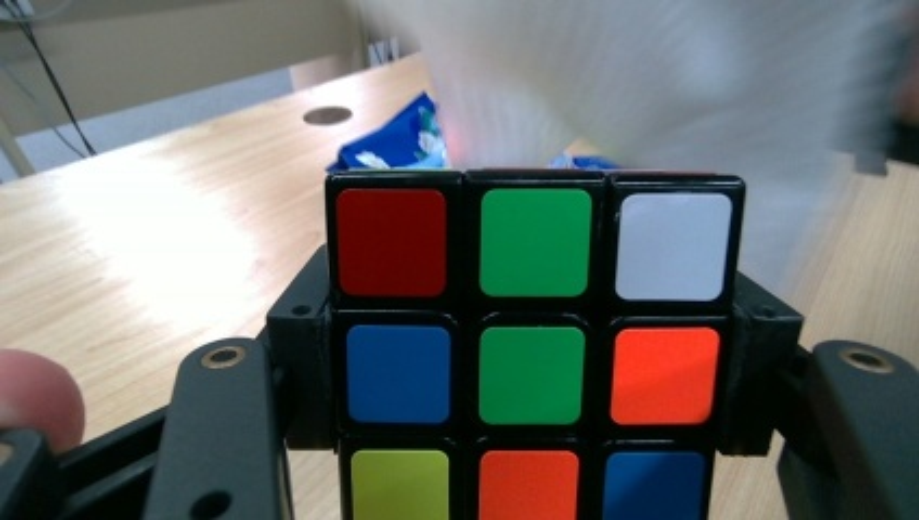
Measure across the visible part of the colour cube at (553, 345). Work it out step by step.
True size ≈ 6.2 cm
Edges: (330, 345), (729, 345)
Apparent size = 729 − 330 = 399 px
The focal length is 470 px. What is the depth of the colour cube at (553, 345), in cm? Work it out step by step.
Depth = focal length × true size ÷ apparent size = 470 × 6.2 ÷ 399 = 7.3 cm
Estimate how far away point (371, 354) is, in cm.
7.4
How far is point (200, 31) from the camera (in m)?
1.396
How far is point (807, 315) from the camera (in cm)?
25.9
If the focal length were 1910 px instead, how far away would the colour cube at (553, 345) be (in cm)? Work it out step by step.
Depth = focal length × true size ÷ apparent size = 1910 × 6.2 ÷ 399 = 29.7 cm
